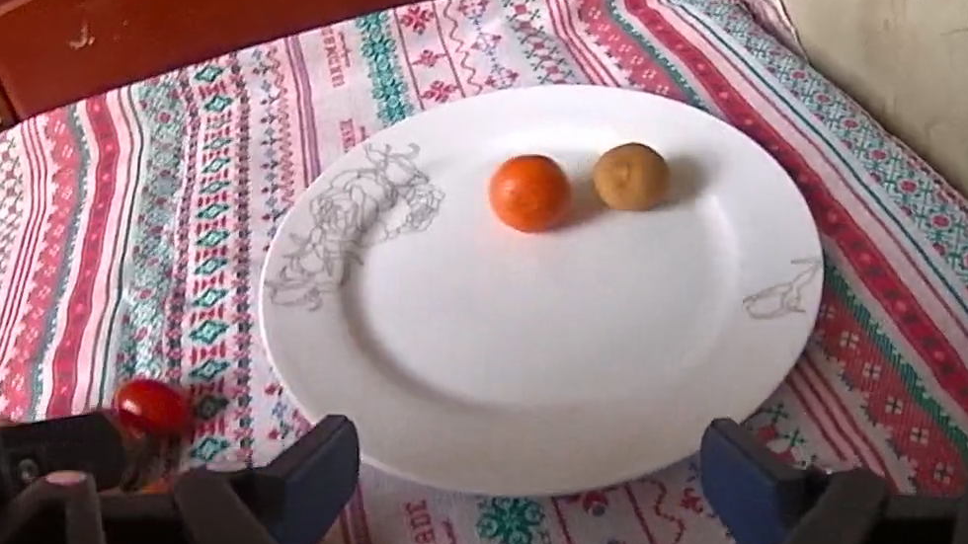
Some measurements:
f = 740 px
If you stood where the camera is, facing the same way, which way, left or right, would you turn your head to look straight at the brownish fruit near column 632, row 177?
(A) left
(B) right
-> B
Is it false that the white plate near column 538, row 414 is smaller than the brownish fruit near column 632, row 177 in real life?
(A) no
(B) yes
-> B
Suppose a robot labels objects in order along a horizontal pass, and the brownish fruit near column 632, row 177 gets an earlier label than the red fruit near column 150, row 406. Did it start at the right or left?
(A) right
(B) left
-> A
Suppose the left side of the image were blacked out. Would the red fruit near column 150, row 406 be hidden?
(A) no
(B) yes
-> B
